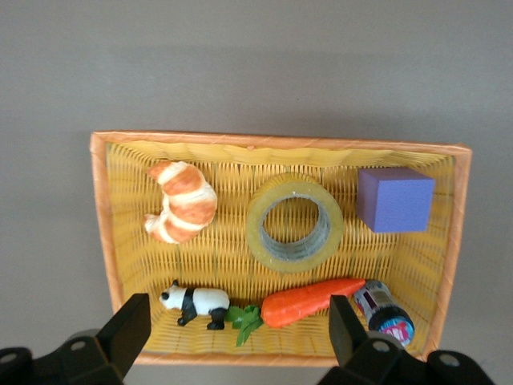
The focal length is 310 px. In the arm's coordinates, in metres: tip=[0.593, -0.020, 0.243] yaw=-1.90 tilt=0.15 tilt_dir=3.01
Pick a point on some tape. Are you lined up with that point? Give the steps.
Tape: at (300, 256)
Where the gripper would land: (244, 207)
Error right in the picture ≈ 0.065 m
Error up in the picture ≈ -0.059 m
Picture right, in the arm's axes = (cos(yaw), sin(yaw)) = (cos(-1.90), sin(-1.90)) = (-0.323, -0.946)
Picture up, in the arm's axes = (-sin(yaw), cos(yaw)) = (0.946, -0.323)
Move = error right × picture right + error up × picture up = 0.065 × (-0.323, -0.946) + (-0.059) × (0.946, -0.323) = (-0.077, -0.042) m
Target = tip + move = (0.593, -0.020) + (-0.077, -0.042) = (0.516, -0.062) m
Distance to move = √((-0.077)² + (-0.042)²) = 0.088 m
Lined up (within 0.02 m)? 0.088 ≥ 0.02, so no
